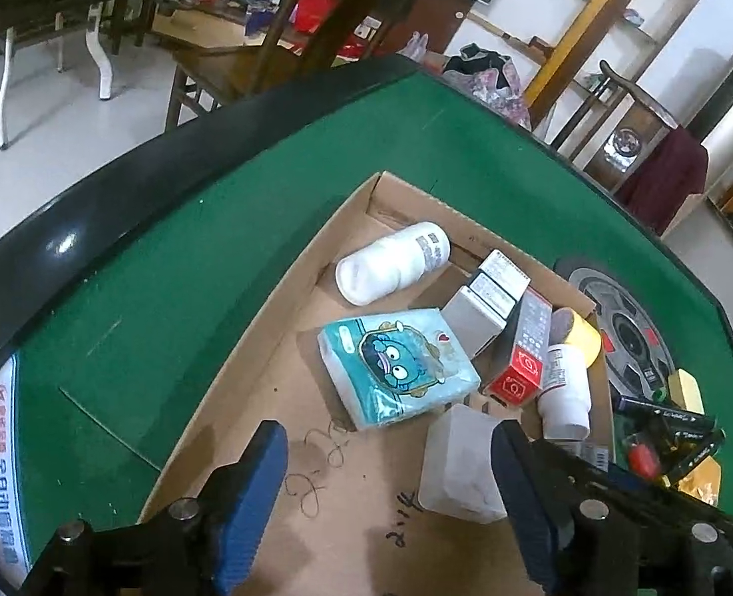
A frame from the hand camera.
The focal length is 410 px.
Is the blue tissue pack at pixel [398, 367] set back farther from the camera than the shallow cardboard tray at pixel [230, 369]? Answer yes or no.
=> yes
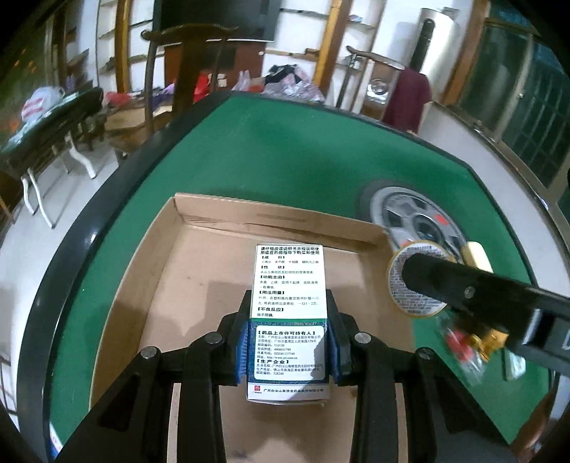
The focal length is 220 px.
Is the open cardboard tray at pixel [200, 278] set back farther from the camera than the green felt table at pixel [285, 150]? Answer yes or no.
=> no
